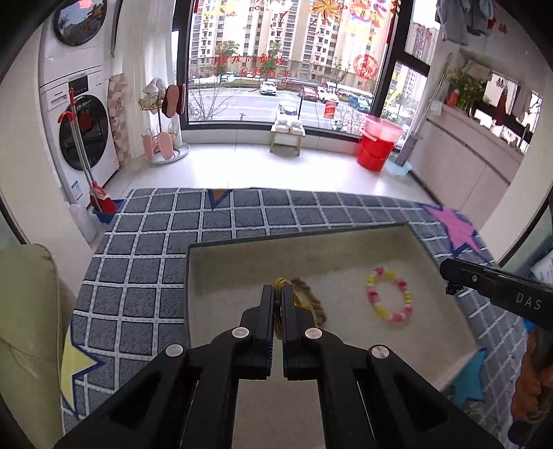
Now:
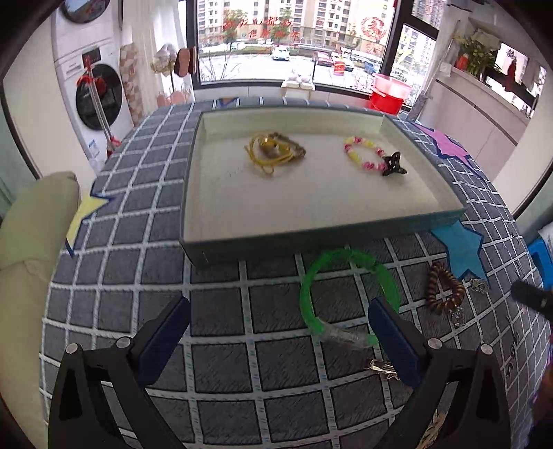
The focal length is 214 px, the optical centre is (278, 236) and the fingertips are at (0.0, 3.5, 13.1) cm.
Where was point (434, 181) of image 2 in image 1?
[454, 319]
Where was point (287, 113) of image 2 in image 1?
[298, 241]
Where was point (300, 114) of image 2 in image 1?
[313, 241]
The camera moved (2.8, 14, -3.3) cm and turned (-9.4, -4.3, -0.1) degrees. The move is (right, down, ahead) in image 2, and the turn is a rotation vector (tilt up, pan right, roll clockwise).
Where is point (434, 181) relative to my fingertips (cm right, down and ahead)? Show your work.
Same point in image 1: (454, 319)
Lens distortion: too large to triangulate
Depth ≈ 21.9 cm
Right of the camera ≈ 20.5 cm
Down from the camera ≈ -7.2 cm
From the fingertips = (right, down, depth) - fingertips = (20.5, -7.2, 21.9) - (0.0, 3.5, 13.1) = (20.5, -10.7, 8.8) cm
Between the fingers? no
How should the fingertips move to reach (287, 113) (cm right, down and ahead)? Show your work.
Same point in image 1: (298, 241)
Lens distortion: too large to triangulate
Depth ≈ 25.8 cm
Right of the camera ≈ 1.2 cm
Down from the camera ≈ -16.9 cm
From the fingertips = (right, down, depth) - fingertips = (1.2, -16.9, 25.8) - (0.0, 3.5, 13.1) = (1.2, -20.4, 12.7) cm
Between the fingers? no
